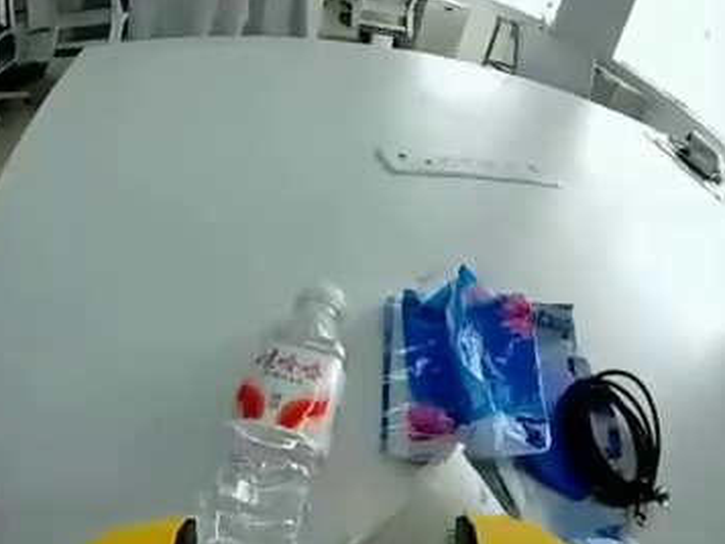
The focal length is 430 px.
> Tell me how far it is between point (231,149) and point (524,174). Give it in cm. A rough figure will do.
39 centimetres
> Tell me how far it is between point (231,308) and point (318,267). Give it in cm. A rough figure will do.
8 centimetres
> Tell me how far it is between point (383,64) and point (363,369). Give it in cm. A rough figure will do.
74 centimetres
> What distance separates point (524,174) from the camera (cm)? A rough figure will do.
57 centimetres
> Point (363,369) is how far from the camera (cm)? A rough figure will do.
27 centimetres
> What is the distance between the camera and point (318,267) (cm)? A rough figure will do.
33 centimetres
